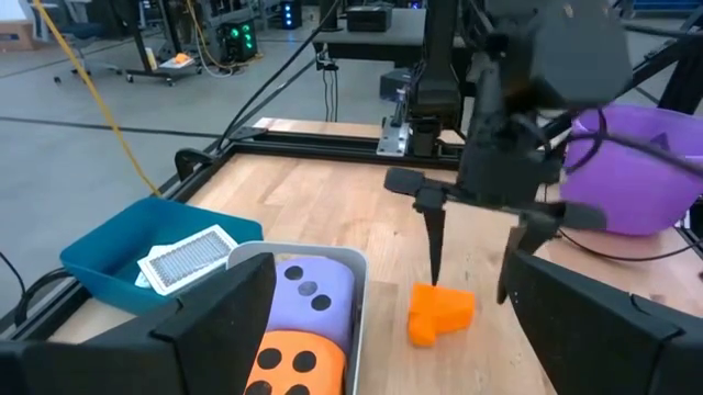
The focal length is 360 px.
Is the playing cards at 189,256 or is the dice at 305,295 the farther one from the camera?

The playing cards sits farther back.

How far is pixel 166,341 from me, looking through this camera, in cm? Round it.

Its depth is about 6 cm.

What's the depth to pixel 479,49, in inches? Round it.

11 in from the camera.

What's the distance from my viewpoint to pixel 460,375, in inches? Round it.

Estimated at 13 in.

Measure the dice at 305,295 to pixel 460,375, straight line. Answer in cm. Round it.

That's roughly 16 cm.

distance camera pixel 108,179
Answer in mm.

2323 mm, roughly.

